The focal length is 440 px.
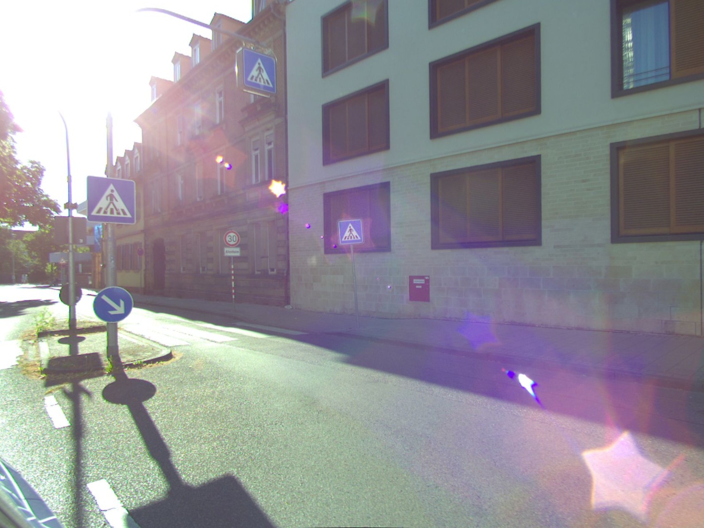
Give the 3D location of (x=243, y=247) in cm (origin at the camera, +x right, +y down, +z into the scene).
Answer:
(-476, -72, 1947)

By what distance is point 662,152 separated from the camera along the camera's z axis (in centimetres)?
878

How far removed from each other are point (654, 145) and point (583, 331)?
397 centimetres

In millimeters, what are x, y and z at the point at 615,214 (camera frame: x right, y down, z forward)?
(5504, -1010, 9080)

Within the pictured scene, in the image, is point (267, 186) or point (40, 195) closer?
point (267, 186)

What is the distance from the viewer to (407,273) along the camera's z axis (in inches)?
504

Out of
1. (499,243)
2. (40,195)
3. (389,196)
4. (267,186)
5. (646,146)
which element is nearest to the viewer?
(646,146)

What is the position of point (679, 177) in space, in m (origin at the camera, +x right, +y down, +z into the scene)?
(6.48, -1.66, 8.57)

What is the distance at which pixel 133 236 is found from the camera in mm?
32499

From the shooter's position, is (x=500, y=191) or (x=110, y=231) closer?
(x=500, y=191)

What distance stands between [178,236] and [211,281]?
5.49 meters

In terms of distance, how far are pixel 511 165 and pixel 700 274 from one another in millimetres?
4521

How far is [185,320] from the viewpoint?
13776 millimetres

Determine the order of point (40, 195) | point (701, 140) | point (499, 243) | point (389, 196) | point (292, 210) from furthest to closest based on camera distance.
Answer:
1. point (40, 195)
2. point (292, 210)
3. point (389, 196)
4. point (499, 243)
5. point (701, 140)

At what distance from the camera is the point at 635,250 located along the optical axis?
350 inches

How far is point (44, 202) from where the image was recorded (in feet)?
118

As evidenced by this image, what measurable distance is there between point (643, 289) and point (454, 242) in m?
4.41

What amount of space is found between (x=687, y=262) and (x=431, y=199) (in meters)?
5.96

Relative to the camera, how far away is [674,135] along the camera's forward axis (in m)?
8.60

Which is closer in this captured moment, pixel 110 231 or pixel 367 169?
pixel 367 169

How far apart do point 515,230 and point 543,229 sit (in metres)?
0.79

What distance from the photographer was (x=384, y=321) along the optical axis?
458 inches

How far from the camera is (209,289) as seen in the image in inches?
882
